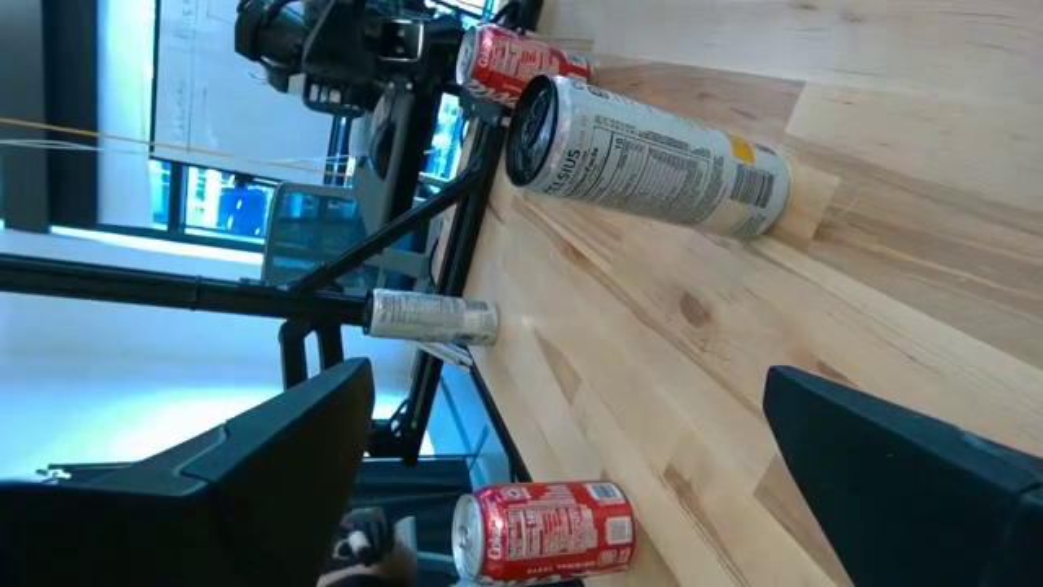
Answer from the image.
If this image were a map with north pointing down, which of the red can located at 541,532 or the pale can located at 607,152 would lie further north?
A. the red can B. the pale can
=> A.
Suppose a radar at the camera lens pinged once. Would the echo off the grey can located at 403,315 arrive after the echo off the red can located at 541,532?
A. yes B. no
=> A.
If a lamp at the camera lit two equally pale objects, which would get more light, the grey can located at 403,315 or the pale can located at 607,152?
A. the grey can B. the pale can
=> B.
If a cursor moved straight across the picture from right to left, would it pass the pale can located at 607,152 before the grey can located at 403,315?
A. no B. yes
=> B.
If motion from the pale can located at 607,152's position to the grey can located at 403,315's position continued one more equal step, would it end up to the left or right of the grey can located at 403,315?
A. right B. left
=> B.
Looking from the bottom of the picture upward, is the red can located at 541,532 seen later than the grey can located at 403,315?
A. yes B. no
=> B.
